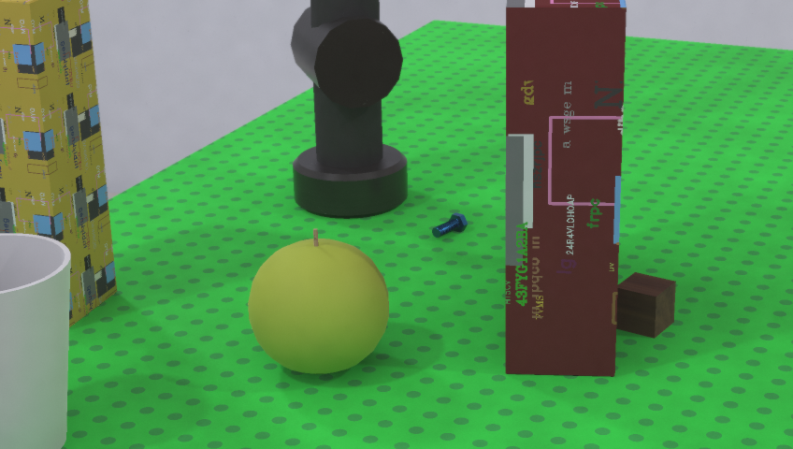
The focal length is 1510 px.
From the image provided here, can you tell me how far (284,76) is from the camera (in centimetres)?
344.6

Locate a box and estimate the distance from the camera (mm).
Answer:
(563, 184), 831 mm

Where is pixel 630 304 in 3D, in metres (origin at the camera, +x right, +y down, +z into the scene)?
(0.143, 0.049, 0.920)

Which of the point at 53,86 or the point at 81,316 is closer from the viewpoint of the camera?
the point at 53,86

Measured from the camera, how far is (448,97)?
1412mm

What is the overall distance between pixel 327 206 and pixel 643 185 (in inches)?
9.86

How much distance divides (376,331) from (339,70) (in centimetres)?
27.9

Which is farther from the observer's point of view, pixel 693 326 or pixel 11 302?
pixel 693 326

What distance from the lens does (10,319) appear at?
750mm

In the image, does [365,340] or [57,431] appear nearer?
[57,431]

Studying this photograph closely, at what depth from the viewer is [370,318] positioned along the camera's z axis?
855 mm

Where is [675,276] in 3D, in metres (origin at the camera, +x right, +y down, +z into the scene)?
(0.186, 0.035, 1.006)

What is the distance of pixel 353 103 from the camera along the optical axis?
3.586 ft

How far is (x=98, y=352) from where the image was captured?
919 millimetres

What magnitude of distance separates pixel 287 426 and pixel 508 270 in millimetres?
152

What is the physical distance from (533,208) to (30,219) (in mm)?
315

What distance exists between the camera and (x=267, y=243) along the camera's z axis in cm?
107.9

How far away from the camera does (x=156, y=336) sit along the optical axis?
938 millimetres

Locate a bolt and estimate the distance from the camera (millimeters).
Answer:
(451,225), 1080 millimeters
